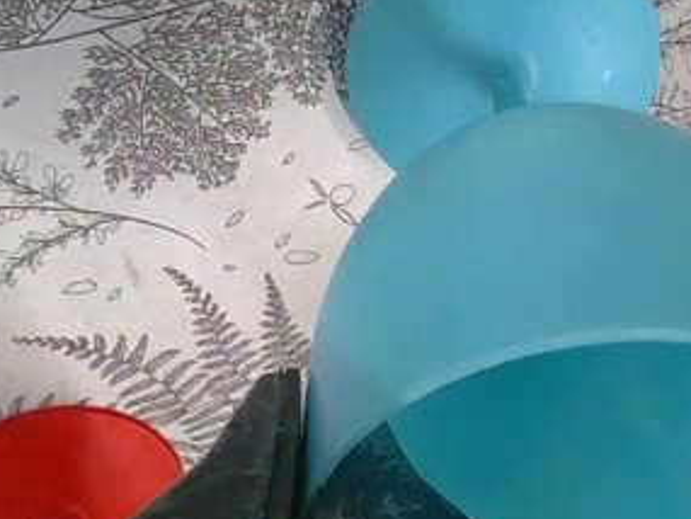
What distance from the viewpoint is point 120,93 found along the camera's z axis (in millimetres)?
248

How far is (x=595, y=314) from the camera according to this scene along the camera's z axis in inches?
3.74

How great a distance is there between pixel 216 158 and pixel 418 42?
0.06m

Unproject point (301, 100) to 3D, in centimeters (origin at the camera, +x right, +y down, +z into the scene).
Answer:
(-1.1, -4.0, 26.5)

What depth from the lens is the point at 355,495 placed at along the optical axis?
0.321ft

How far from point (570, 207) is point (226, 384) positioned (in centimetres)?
20.2

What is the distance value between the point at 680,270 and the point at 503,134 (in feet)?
0.14

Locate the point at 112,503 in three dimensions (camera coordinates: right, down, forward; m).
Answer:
(-0.068, 0.071, 0.303)

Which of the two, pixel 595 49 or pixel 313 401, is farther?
pixel 595 49

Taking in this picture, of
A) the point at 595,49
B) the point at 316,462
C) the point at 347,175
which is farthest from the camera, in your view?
the point at 347,175

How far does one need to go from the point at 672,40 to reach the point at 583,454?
16.6 cm

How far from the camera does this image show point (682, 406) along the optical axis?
6.25 inches

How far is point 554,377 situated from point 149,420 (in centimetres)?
15.8

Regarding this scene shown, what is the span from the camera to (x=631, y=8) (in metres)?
0.24

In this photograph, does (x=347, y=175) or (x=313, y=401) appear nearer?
(x=313, y=401)

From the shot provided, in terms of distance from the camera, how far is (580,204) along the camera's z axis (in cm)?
11.4

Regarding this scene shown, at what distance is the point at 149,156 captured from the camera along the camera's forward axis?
259mm

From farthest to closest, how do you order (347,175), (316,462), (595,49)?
(347,175) → (595,49) → (316,462)

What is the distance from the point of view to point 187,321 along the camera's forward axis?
287mm

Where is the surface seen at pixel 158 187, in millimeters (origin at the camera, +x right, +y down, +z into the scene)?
(-47, -18, 263)

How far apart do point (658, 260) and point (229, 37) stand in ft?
0.55

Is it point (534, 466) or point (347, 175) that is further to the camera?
point (347, 175)

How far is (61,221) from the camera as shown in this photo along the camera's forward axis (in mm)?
259
